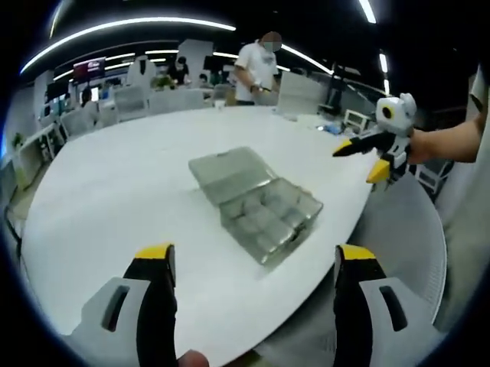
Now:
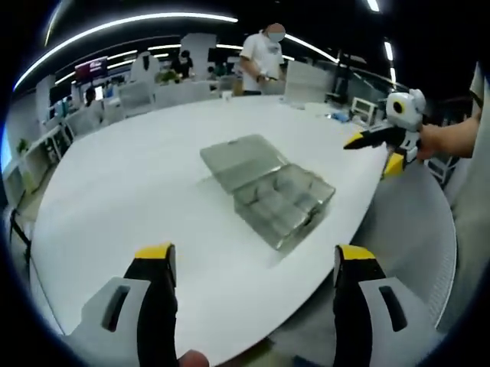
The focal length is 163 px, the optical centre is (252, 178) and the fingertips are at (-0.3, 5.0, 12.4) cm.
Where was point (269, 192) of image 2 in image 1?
[256, 206]
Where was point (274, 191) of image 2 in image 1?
[261, 206]
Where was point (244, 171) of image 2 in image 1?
[232, 185]
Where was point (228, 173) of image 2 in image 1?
[216, 186]
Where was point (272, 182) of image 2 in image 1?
[259, 196]
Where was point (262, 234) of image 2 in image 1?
[247, 249]
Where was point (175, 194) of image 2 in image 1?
[163, 204]
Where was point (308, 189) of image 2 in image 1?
[296, 204]
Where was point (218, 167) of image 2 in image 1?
[206, 180]
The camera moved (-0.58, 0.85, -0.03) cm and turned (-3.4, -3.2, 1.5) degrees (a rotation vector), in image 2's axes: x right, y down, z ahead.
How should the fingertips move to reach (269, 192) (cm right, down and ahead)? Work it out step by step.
Same point in image 1: (256, 206)
Lens distortion: small
Without the rotation = (256, 206) rotated by (3.4, 3.2, -1.5) degrees = (266, 196)
Parallax in y = 196 - 192 = 4 px, too small to triangulate
Depth ≈ 32.9 cm
Right of the camera = (x - centre x) × depth / focal length = (269 - 252) × 32.9 / 163 = 3.4 cm
Down from the camera = (y - centre y) × depth / focal length = (192 - 178) × 32.9 / 163 = 2.8 cm
From the fingertips = (right, down, depth) - fingertips = (3.4, 2.8, 32.9) - (-0.3, 5.0, 12.4) = (3.7, -2.2, 20.5) cm
Between the fingers? no
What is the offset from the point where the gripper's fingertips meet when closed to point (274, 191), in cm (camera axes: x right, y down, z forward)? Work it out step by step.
Same point in image 1: (261, 206)
Lens distortion: small
Without the rotation = (261, 206) rotated by (3.4, 3.2, -1.5) degrees = (271, 196)
Parallax in y = 196 - 191 = 5 px, too small to triangulate
Depth ≈ 33.4 cm
Right of the camera ≈ 4.6 cm
Down from the camera ≈ 2.8 cm
From the fingertips = (right, down, depth) - fingertips = (4.6, 2.8, 33.4) - (-0.3, 5.0, 12.4) = (4.9, -2.2, 21.0) cm
Between the fingers? no
